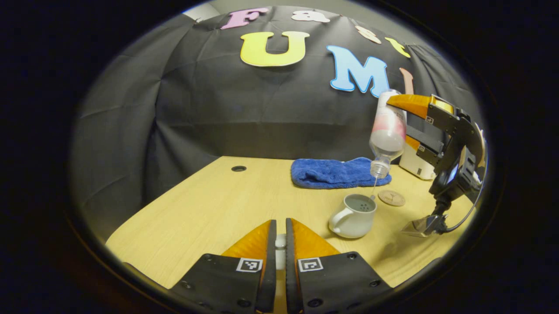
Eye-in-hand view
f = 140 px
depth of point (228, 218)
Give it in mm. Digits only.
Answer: 247
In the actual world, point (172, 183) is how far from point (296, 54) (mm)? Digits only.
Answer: 1033
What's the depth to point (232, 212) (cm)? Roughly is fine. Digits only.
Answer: 27
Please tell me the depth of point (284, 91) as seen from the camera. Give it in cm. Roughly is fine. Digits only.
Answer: 55
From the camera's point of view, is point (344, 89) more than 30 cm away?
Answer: yes
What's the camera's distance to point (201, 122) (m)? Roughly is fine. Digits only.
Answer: 0.57
